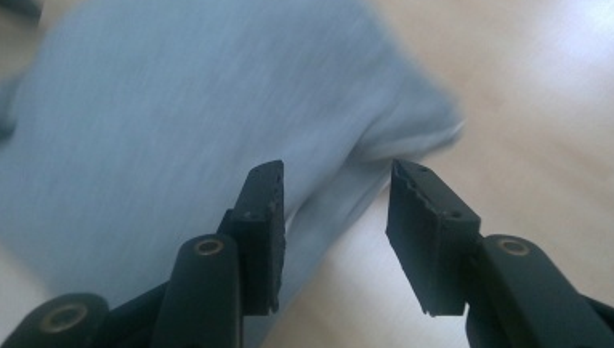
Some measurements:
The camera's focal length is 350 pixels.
(1) Camera-to-spot at (16, 0) range? A rough figure will do. Say it as you would aloud.
Solution: two hundred nine millimetres
(2) Can you tell how far the spot at (600, 198) is from the camera? A rough figure will do. Say it as you would aloud.
Solution: one hundred ninety-seven millimetres
(3) Between the spot at (569, 308) and the spot at (271, 183), which is at greater depth?
Solution: the spot at (271, 183)
(4) Along the viewing direction, how far away is the spot at (382, 162)? A rough figure will do. Say it as you would aloud.
Solution: two hundred one millimetres
(5) how far away is the spot at (191, 276) from the camera in this shot
A rough figure will do. Say it as you would aloud.
Solution: sixty-four millimetres
(6) Is the spot at (549, 273) less than 30 millimetres out from the lens? Answer yes or no.
Solution: no
